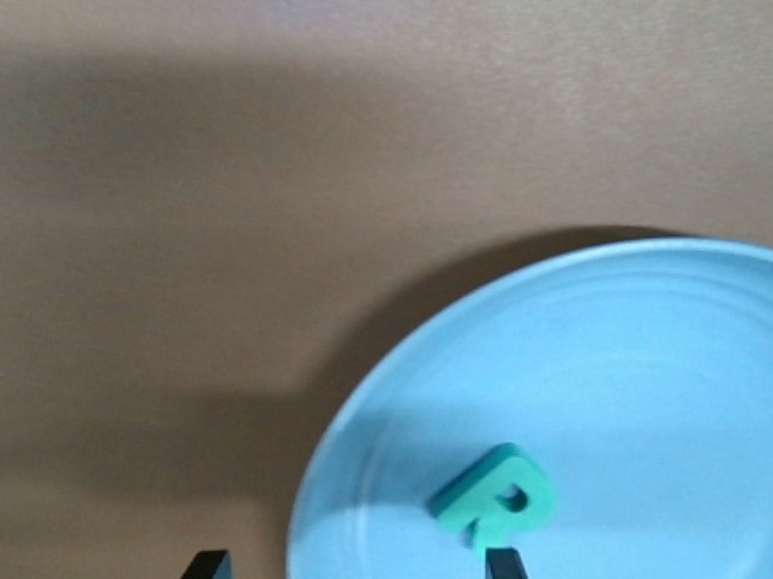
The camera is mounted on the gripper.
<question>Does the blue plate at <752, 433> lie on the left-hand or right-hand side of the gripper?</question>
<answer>From what I can see, right.</answer>
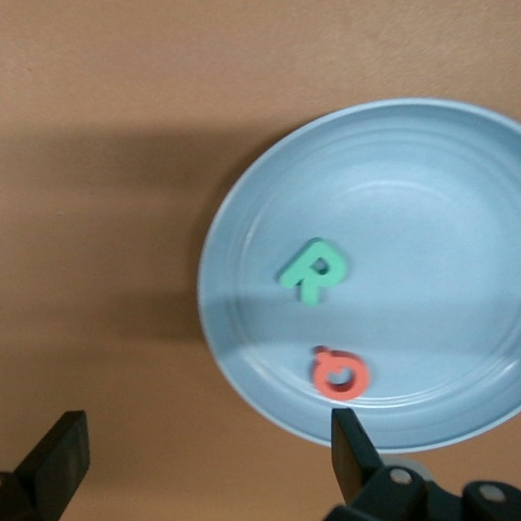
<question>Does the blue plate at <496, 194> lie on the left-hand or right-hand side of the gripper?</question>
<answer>From what I can see, right.</answer>
